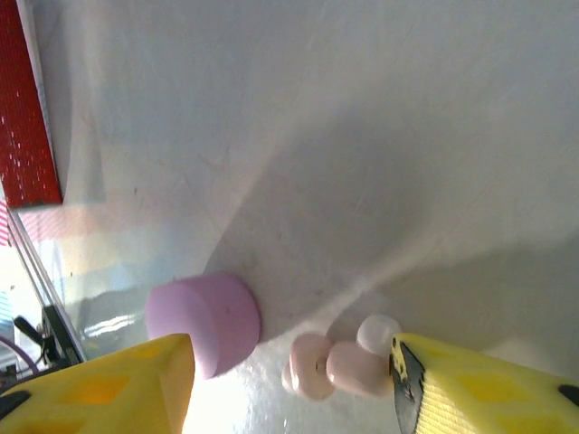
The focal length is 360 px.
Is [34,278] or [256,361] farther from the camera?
[34,278]

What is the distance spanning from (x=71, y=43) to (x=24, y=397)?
266mm

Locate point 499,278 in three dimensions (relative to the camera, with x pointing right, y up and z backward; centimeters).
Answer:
(5.0, -1.4, -8.2)

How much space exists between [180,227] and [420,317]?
12.3cm

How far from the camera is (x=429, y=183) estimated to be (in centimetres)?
9.0

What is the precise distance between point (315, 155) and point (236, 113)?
0.043 metres

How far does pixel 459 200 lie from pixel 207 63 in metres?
0.113

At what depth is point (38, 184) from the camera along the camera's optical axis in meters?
0.299

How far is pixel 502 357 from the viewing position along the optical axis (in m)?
0.084

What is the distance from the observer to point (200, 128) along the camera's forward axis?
0.156 metres

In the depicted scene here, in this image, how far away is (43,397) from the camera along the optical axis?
0.201 ft

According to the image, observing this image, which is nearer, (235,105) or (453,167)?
(453,167)

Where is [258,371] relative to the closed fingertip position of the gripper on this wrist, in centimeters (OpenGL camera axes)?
(-1.3, -3.0, -5.7)

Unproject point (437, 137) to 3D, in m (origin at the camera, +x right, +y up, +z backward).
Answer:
(0.038, 0.020, -0.087)

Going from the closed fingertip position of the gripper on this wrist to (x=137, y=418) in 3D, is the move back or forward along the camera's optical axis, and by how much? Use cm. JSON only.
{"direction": "back", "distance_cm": 3.1}

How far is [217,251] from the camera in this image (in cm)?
15.9

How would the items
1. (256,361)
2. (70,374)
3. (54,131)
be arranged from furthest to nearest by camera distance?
(54,131), (256,361), (70,374)

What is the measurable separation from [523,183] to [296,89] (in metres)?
0.071

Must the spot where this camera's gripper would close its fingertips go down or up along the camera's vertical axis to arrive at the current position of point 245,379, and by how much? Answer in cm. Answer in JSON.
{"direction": "down", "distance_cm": 3.7}

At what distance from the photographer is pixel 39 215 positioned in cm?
38.6

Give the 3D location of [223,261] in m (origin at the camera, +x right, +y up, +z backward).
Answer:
(-0.027, -0.019, -0.157)

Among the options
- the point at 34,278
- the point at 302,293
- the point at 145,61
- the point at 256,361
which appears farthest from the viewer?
the point at 34,278

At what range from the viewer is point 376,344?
10.0 centimetres

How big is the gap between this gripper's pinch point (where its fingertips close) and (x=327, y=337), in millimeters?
30

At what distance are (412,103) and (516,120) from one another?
0.079 ft

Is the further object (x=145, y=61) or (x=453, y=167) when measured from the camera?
(x=145, y=61)

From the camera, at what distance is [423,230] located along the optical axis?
0.305ft
